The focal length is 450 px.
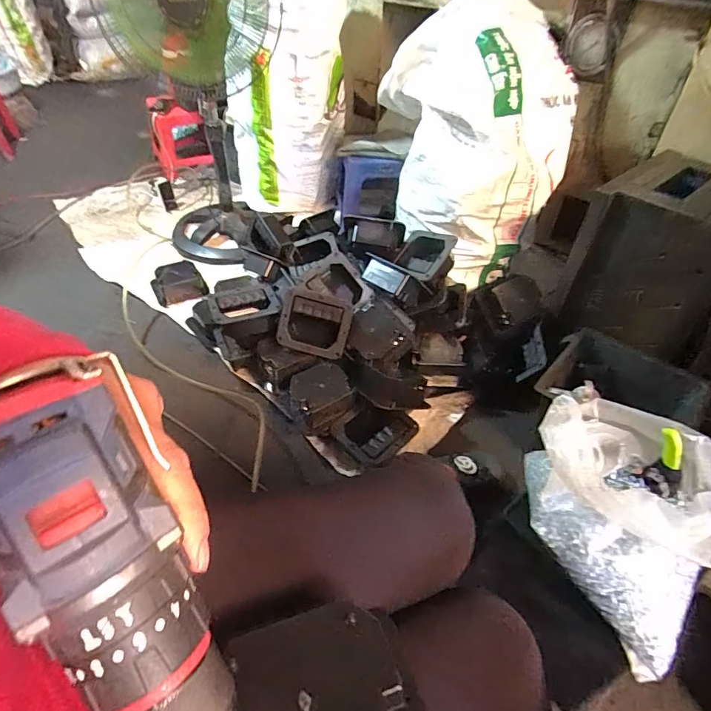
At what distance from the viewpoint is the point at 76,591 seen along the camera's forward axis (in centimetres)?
14.4

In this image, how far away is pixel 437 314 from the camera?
1087 millimetres

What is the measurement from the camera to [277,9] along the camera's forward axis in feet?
4.068

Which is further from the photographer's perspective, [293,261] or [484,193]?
[293,261]

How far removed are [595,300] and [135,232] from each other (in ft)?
4.787

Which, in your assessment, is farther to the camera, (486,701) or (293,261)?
(293,261)

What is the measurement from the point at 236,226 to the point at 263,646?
1380mm

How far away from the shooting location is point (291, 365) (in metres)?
0.971

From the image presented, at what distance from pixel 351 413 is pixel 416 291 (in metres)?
0.316

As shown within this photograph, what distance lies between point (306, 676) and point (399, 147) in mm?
1629

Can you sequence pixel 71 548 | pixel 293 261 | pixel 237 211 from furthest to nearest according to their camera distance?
pixel 237 211 → pixel 293 261 → pixel 71 548

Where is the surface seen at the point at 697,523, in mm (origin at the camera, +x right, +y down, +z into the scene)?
(326, 160, 442)

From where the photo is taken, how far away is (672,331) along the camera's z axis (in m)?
0.944

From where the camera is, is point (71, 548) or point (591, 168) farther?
point (591, 168)

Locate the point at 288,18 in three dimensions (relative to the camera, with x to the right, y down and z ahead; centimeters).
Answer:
(-20.0, -100.3, 131.1)

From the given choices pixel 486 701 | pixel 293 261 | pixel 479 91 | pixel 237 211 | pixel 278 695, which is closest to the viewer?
pixel 278 695

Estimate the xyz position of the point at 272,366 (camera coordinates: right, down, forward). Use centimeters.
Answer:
(-17.7, 2.2, 96.7)

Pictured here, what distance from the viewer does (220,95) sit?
4.288ft

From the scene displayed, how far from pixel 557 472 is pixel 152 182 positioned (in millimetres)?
1811

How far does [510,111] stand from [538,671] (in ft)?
3.621

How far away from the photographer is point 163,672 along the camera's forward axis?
0.156 meters

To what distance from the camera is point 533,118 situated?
3.557ft

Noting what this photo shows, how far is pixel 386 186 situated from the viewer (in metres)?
1.524
